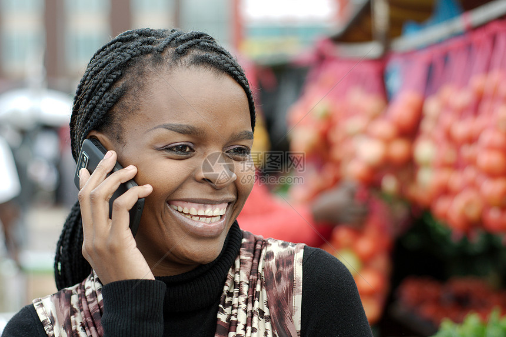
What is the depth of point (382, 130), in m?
2.537
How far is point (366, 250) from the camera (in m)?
2.756
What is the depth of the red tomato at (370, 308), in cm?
279.5
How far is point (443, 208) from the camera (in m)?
2.252
